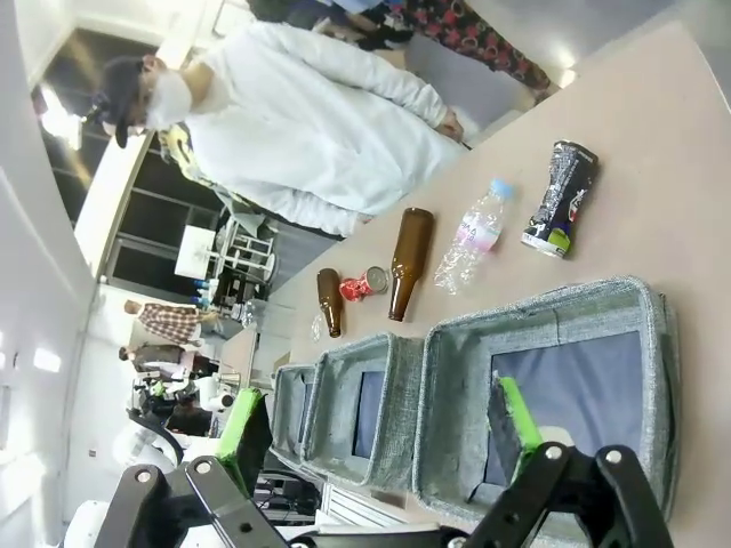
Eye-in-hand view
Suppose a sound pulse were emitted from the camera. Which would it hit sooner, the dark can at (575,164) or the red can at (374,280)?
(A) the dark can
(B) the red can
A
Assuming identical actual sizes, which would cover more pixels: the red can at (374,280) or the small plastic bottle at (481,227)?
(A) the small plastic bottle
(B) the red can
A
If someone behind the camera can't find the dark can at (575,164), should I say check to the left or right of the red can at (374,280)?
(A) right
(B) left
A
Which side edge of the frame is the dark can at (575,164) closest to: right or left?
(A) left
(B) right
B
